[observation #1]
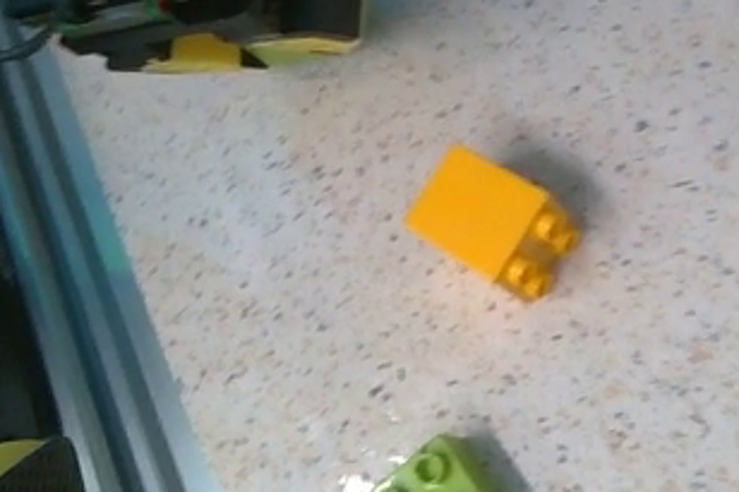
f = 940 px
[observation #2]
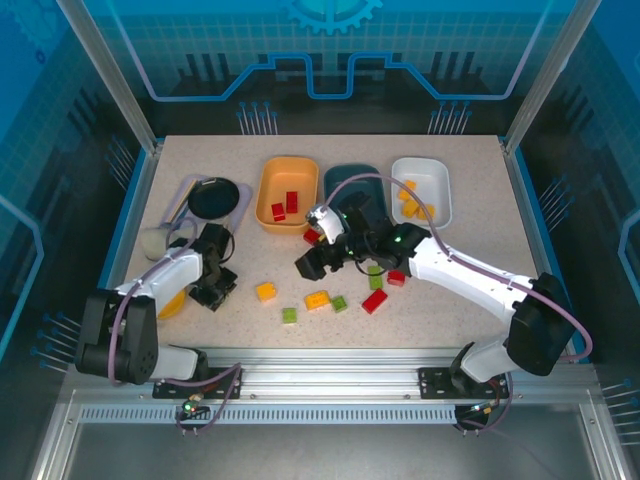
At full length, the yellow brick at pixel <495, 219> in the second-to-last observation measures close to 49mm.
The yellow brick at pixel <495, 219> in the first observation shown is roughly 32mm across.
